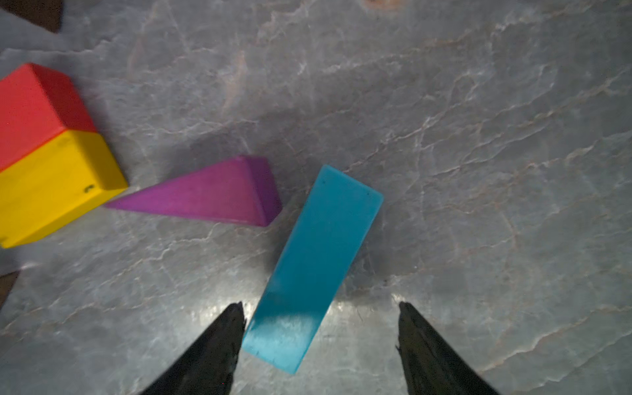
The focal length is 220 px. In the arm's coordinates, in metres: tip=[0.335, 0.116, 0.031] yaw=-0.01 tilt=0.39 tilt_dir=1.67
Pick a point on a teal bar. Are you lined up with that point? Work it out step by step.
Teal bar: at (343, 204)
Going straight down, the gripper lands at: (317, 320)
Offset right in the image ≈ 0.011 m
Offset up in the image ≈ 0.047 m
Image right, in the arm's axes = (cos(yaw), sin(yaw)) = (cos(-0.01), sin(-0.01)) = (1.000, -0.010)
Image up, in the arm's axes = (-sin(yaw), cos(yaw)) = (0.010, 1.000)
Move = offset right × image right + offset up × image up = 0.011 × (1.000, -0.010) + 0.047 × (0.010, 1.000) = (0.011, 0.047) m
New position = tip + move = (0.335, 0.116) + (0.011, 0.047) = (0.346, 0.163) m
Length of the move = √(0.011² + 0.047²) = 0.048 m
Lined up (within 0.02 m)? 0.048 ≥ 0.02, so no
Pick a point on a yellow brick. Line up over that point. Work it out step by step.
Yellow brick: at (66, 178)
Going straight down, the gripper lands at: (317, 320)
Offset right in the image ≈ -0.110 m
Offset up in the image ≈ 0.056 m
Image right, in the arm's axes = (cos(yaw), sin(yaw)) = (cos(-0.01), sin(-0.01)) = (1.000, -0.010)
Image up, in the arm's axes = (-sin(yaw), cos(yaw)) = (0.010, 1.000)
Move = offset right × image right + offset up × image up = -0.110 × (1.000, -0.010) + 0.056 × (0.010, 1.000) = (-0.109, 0.057) m
New position = tip + move = (0.335, 0.116) + (-0.109, 0.057) = (0.226, 0.173) m
Length of the move = √((-0.109)² + 0.057²) = 0.123 m
Lined up before moving (within 0.02 m)? 0.123 ≥ 0.02, so no
